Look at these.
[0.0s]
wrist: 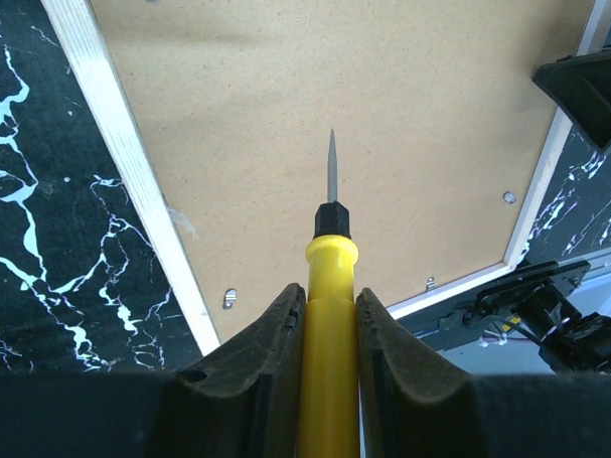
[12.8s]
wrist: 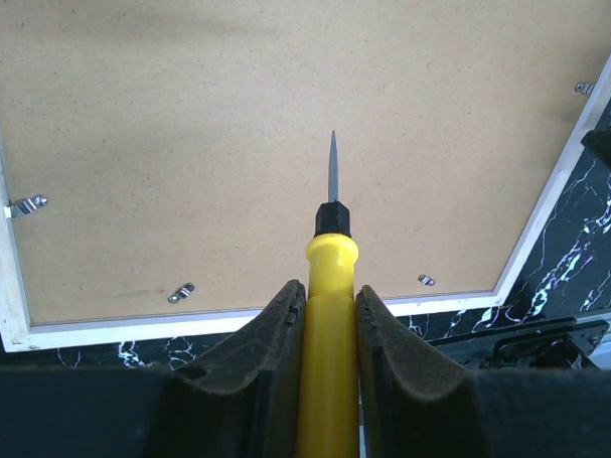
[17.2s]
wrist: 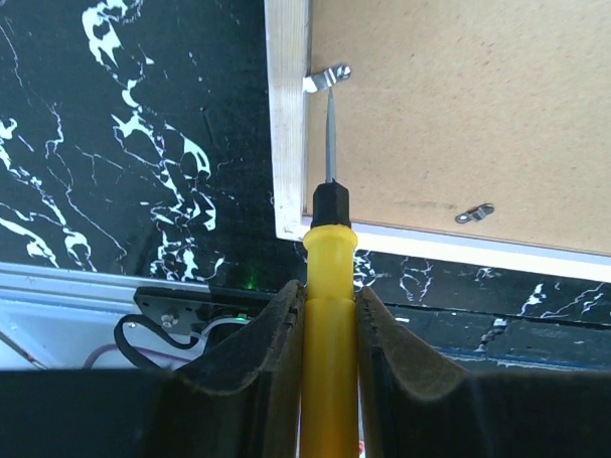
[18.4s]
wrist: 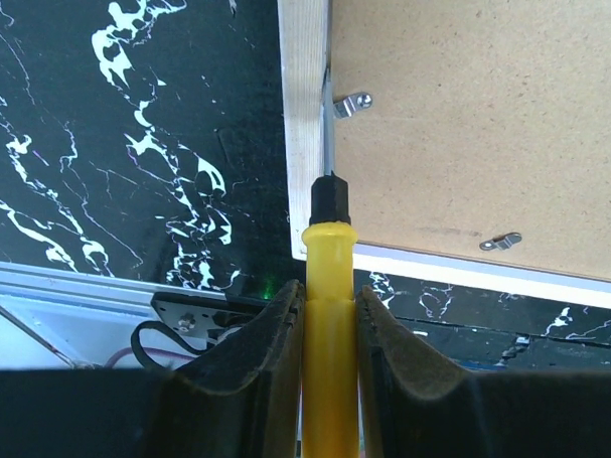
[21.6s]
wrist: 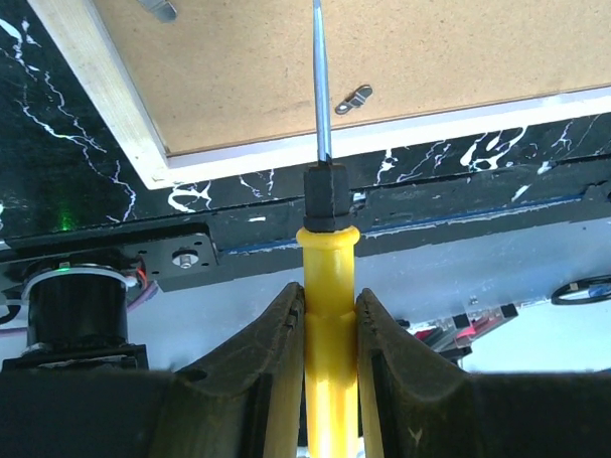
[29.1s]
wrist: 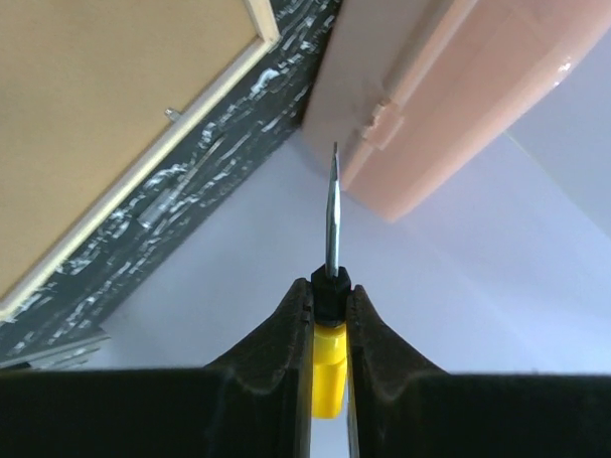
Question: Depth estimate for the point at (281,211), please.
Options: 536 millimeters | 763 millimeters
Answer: 763 millimeters

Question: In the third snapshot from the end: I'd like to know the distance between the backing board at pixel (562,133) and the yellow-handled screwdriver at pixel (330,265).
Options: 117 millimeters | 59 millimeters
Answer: 117 millimeters

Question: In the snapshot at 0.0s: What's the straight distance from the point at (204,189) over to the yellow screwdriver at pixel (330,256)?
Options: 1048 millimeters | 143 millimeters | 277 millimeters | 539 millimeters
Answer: 143 millimeters

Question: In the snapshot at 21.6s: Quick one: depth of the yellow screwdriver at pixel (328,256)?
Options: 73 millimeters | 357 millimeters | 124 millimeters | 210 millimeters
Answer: 124 millimeters

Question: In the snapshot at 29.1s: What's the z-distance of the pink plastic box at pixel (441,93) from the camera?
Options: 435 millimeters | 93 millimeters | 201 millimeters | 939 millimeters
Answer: 435 millimeters

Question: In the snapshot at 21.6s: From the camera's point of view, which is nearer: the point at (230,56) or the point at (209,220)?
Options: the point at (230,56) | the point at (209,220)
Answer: the point at (230,56)

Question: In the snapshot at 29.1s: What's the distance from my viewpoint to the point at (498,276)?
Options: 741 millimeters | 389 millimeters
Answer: 741 millimeters

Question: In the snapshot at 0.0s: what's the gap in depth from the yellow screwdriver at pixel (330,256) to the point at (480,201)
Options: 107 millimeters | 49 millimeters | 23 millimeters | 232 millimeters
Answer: 232 millimeters

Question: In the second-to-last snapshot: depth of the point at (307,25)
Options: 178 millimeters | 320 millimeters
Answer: 178 millimeters

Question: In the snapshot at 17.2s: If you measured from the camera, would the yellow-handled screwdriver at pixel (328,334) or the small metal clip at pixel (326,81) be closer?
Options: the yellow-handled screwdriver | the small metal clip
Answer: the yellow-handled screwdriver

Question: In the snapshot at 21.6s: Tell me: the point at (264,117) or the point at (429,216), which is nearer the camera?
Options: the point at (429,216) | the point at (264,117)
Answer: the point at (264,117)

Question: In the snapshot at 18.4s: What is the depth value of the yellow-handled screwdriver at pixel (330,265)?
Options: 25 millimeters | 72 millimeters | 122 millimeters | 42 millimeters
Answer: 122 millimeters

